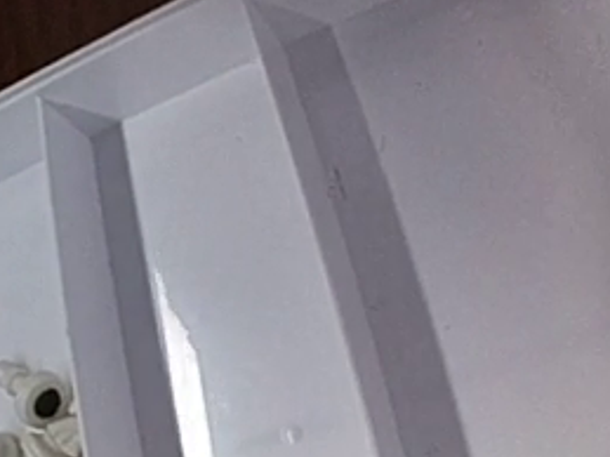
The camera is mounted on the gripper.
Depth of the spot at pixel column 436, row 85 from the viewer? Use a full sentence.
The depth of the spot at pixel column 436, row 85 is 25.0cm.

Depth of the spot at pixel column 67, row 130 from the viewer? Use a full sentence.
The depth of the spot at pixel column 67, row 130 is 27.7cm.

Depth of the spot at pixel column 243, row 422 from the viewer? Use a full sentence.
The depth of the spot at pixel column 243, row 422 is 23.2cm.

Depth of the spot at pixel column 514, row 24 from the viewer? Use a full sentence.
The depth of the spot at pixel column 514, row 24 is 24.9cm.

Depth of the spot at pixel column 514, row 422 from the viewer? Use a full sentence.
The depth of the spot at pixel column 514, row 422 is 20.7cm.

